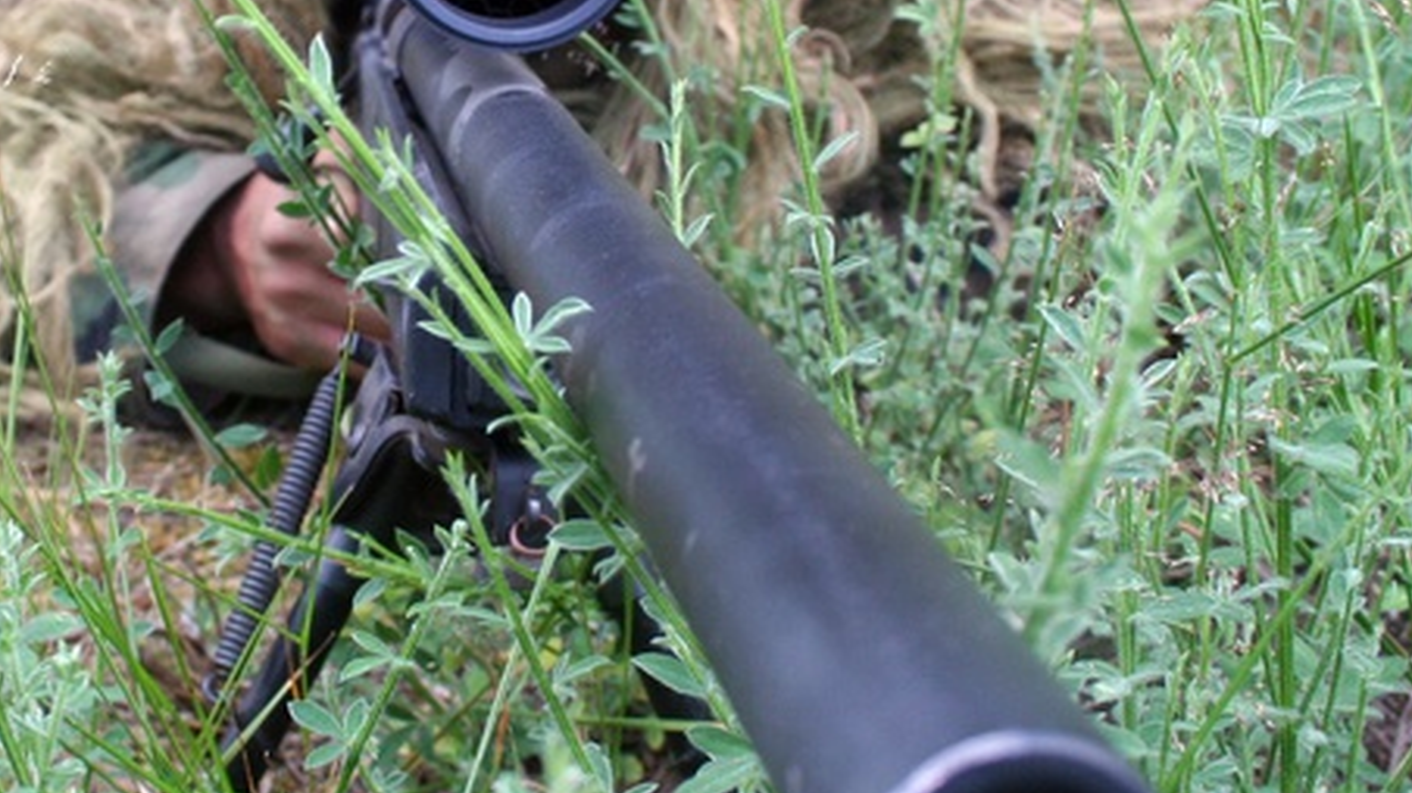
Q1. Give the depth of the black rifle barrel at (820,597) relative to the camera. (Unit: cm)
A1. 39.3 cm

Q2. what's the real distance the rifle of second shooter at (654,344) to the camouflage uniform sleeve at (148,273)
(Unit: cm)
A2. 46.3 cm

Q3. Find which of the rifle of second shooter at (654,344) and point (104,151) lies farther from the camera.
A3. point (104,151)

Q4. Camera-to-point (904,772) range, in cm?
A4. 36.5 cm

